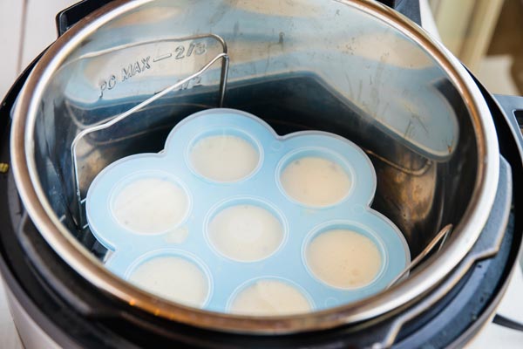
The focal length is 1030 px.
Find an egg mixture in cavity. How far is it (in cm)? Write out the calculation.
Location: (270, 299)
Opposite edges: (233, 300), (307, 299)
Apparent span = √((307 − 233)² + (300 − 299)²) = 74 px
True span ≈ 4.5 cm
Distance = focal length × true span / apparent span = 1030 × 4.5 / 74 = 62.6 cm
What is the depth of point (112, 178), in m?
0.674
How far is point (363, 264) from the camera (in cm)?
65.5
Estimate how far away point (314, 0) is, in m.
0.670
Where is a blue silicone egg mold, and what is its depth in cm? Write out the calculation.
Location: (246, 193)
Opposite edges: (89, 193), (400, 232)
Apparent span = √((400 − 89)² + (232 − 193)²) = 313 px
True span ≈ 20.4 cm
Distance = focal length × true span / apparent span = 1030 × 20.4 / 313 = 67.1 cm
